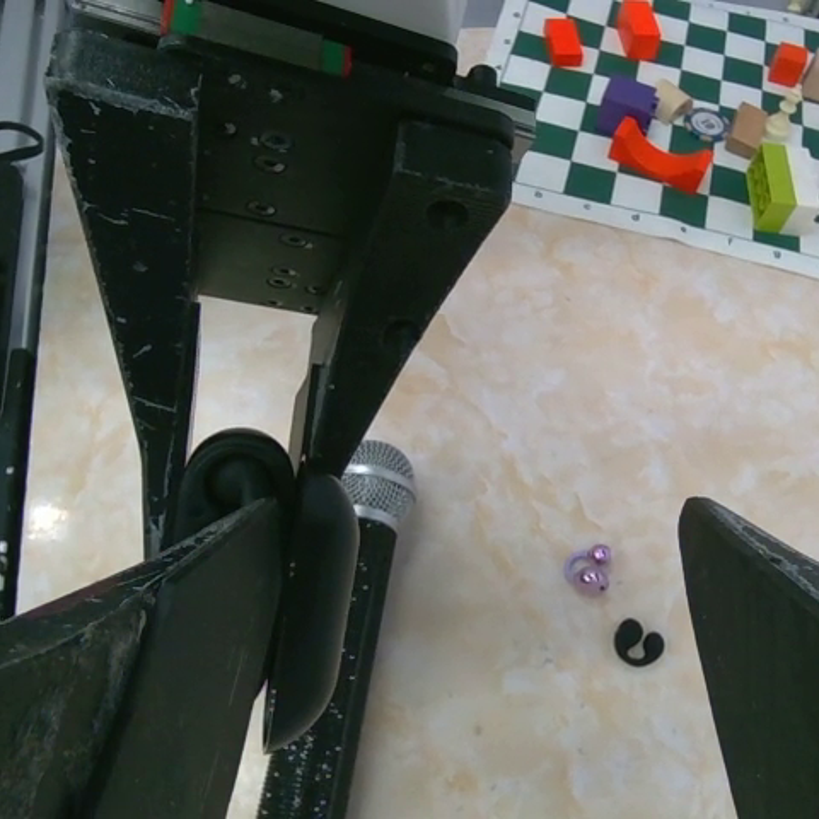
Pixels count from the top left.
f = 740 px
If a printer prints this photo starting from its top edge, which of the microphone at [313, 766] or the black earbud at [630, 630] gets printed first?
Options: the microphone | the black earbud
the black earbud
If the black earbud at [630, 630] tows the microphone at [313, 766] behind it, which way is the pair heading in the image, left or right?
Options: right | left
right
A tool is carried from the black earbud at [630, 630] straight over to the microphone at [313, 766]. Does it head right or left in the picture?
Options: right | left
left
